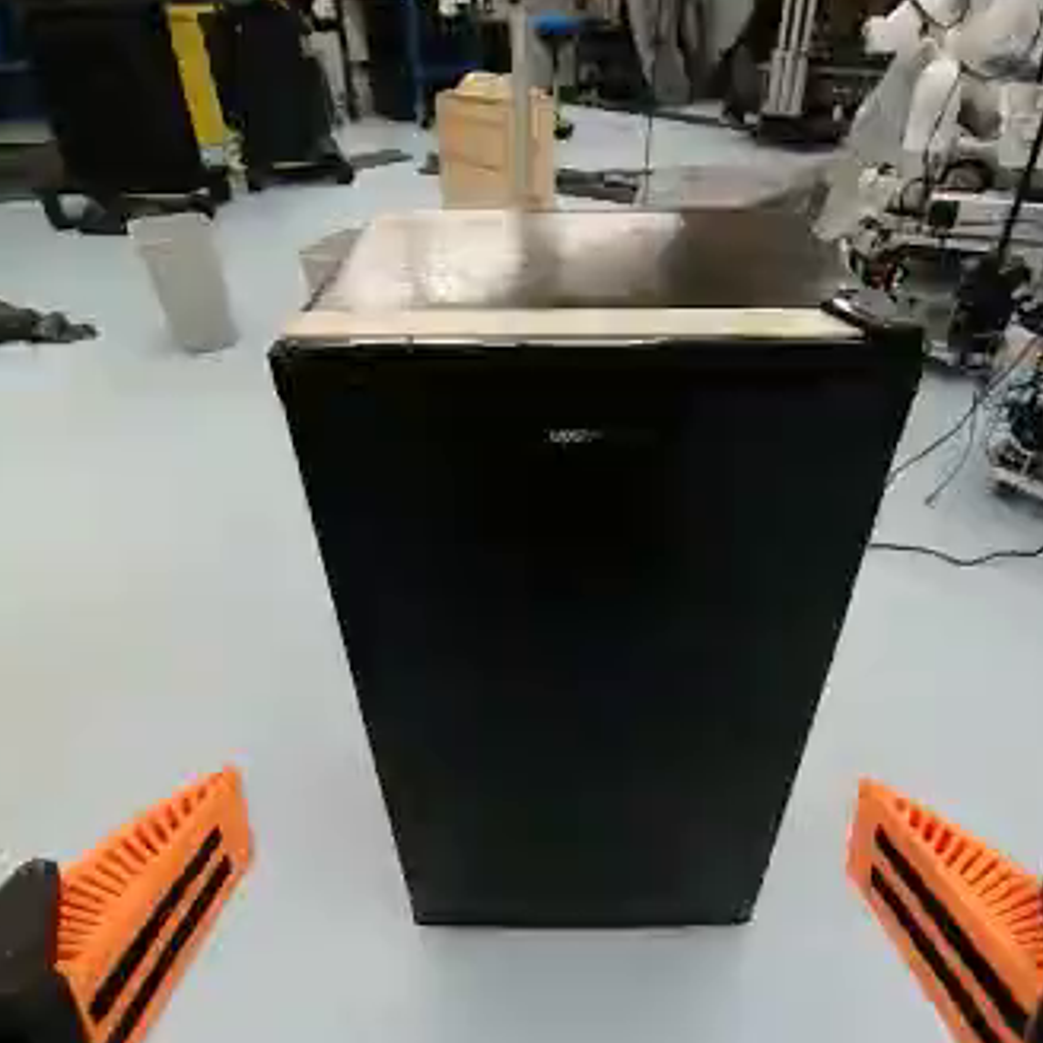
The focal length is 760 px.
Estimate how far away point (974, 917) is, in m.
0.13
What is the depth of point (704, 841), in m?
0.91
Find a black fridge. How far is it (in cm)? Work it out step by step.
Pixel: (593, 599)
Edges: (324, 571), (858, 566)
Size in the image = sqrt((858 - 324)**2 + (571 - 566)**2) = 534 px
Physical size ~ 45.7 cm
Depth = focal length * physical size / size in the image = 760 * 45.7 / 534 = 65.0 cm
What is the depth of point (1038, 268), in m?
2.19
